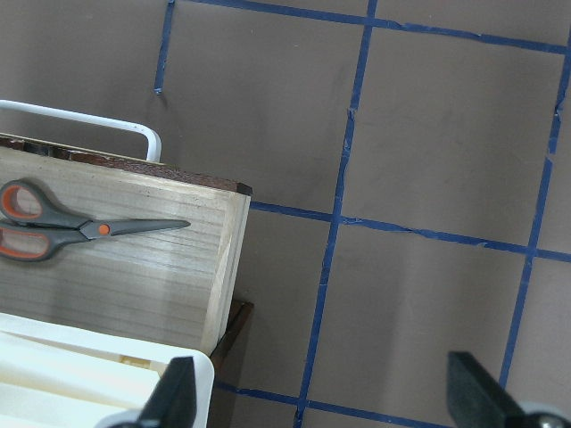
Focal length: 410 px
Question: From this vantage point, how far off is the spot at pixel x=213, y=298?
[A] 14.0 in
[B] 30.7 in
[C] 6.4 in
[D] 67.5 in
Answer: [A]

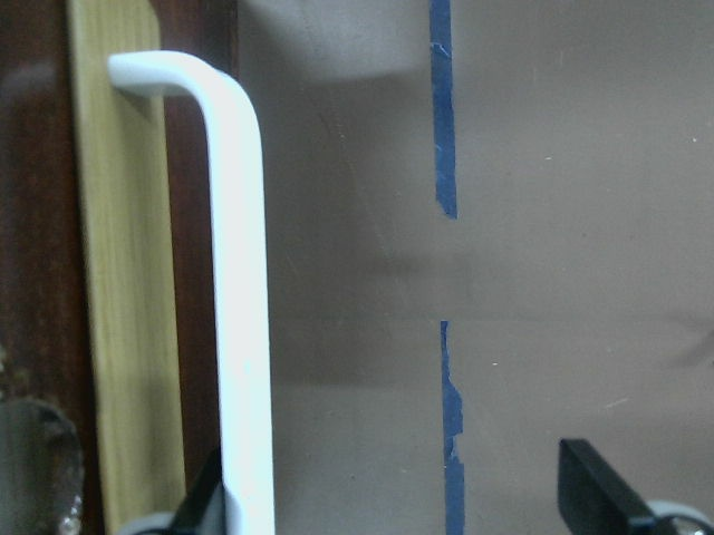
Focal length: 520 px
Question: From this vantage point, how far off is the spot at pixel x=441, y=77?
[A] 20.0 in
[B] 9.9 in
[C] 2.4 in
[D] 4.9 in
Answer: [B]

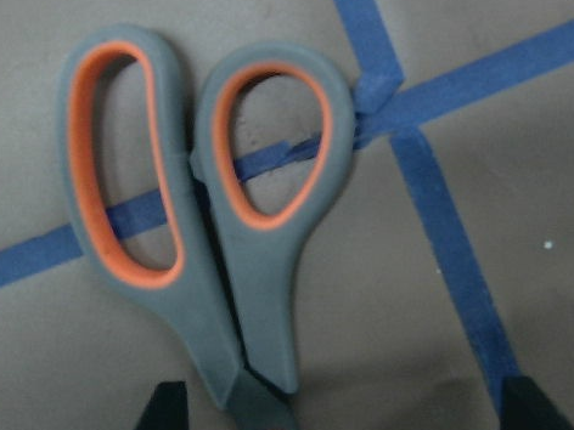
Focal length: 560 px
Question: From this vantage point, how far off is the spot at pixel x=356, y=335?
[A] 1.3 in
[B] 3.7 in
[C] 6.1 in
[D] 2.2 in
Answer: [C]

